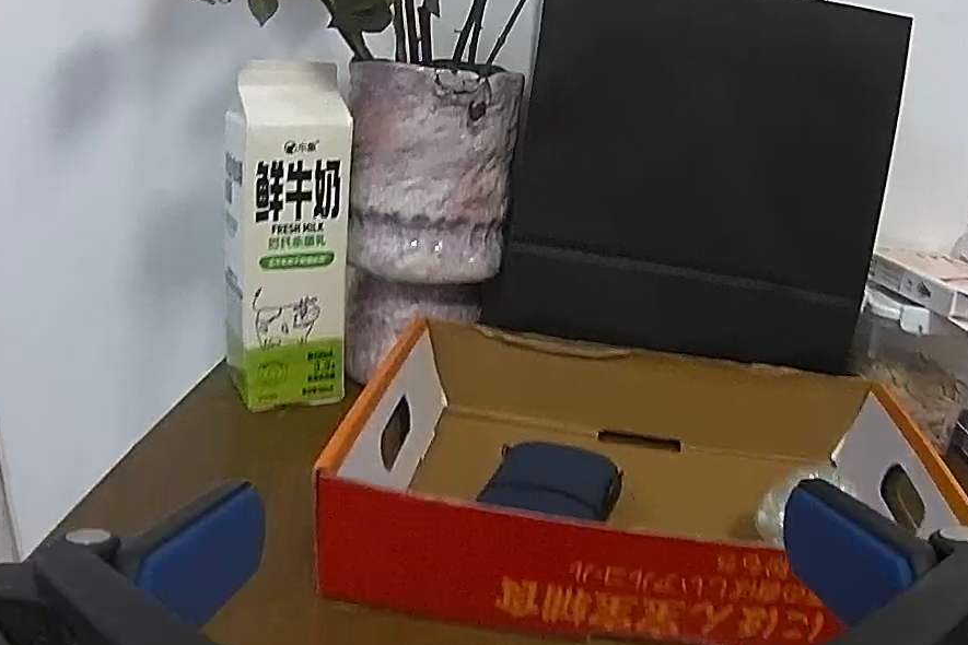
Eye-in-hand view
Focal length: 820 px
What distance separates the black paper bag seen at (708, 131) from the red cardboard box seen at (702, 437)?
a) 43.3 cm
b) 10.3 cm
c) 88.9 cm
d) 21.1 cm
d
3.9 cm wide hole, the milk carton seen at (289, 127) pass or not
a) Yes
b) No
b
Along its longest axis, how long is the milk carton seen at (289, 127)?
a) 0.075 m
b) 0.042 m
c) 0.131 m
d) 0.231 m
d
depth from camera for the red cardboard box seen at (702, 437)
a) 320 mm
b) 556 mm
b
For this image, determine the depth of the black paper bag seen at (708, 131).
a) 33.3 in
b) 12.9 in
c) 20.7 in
c
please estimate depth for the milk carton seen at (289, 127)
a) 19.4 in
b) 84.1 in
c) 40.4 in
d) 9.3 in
a
